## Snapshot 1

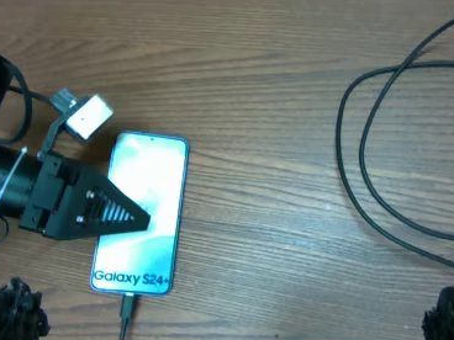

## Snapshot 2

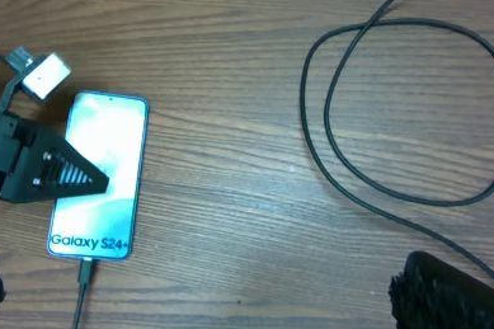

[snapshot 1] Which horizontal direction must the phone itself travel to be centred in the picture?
Right

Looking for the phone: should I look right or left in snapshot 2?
Left

